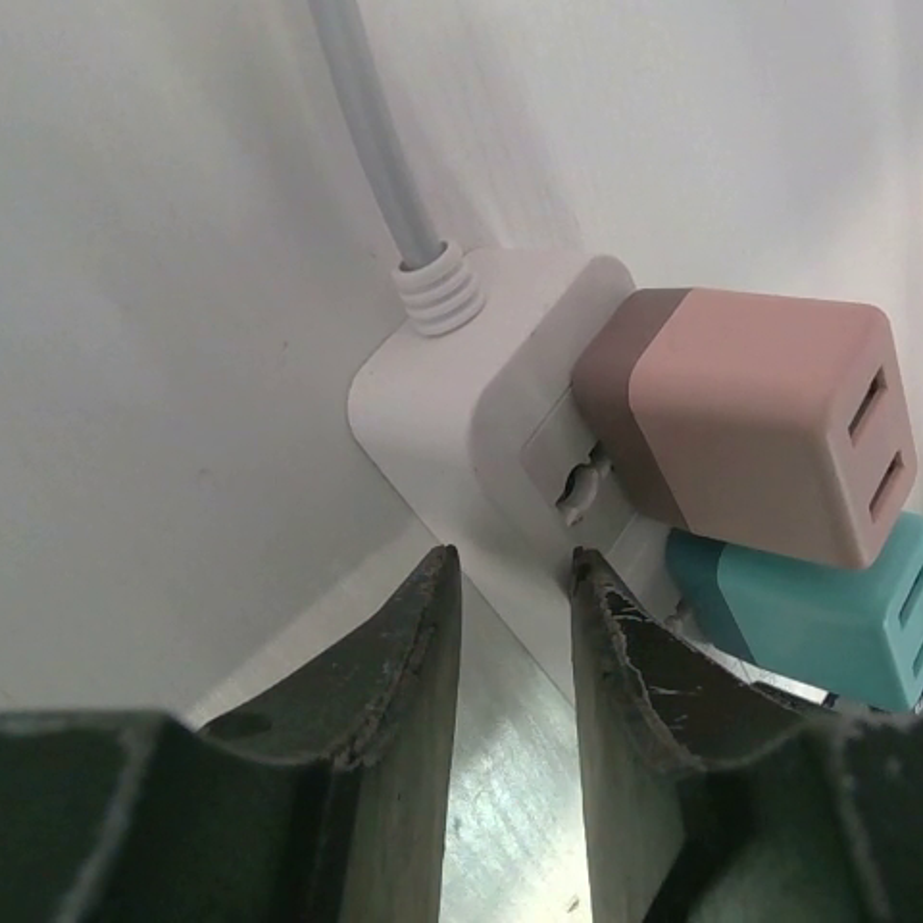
Moving the teal adapter at (845, 629) toward the white power strip: up or down, as seen in the picture? Return JSON.
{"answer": "up"}

Tell me: right or left, which direction moves the gripper toward the teal adapter at (845, 629)? Return JSON.
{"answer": "right"}

Right or left: which way would the pink adapter at (737, 389) need to move to be horizontally centred in the frame? Return JSON.
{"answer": "left"}

Locate the white power strip first; is the teal adapter at (845, 629) on its left or right side in the image? Return JSON.
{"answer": "right"}

The teal adapter at (845, 629) is the goal: which vertical direction on screen gets the pink adapter at (737, 389) there? Return JSON.
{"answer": "down"}

